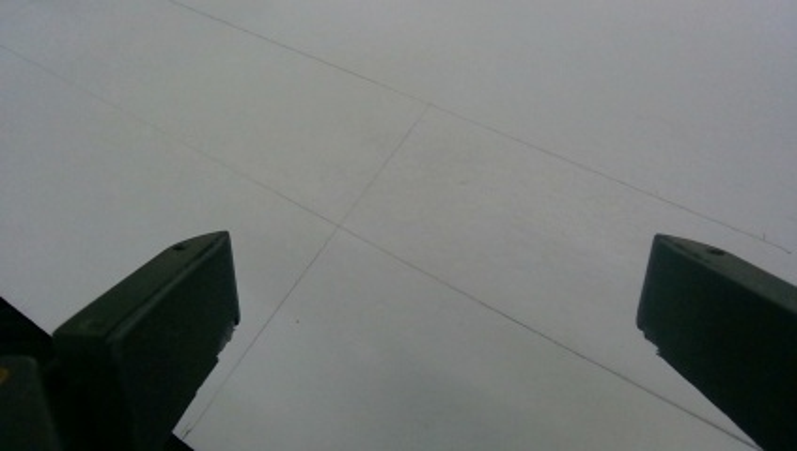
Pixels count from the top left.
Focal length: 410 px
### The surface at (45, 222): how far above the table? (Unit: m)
About 0.000 m

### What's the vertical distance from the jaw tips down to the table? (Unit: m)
About 0.076 m

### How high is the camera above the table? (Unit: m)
About 0.179 m

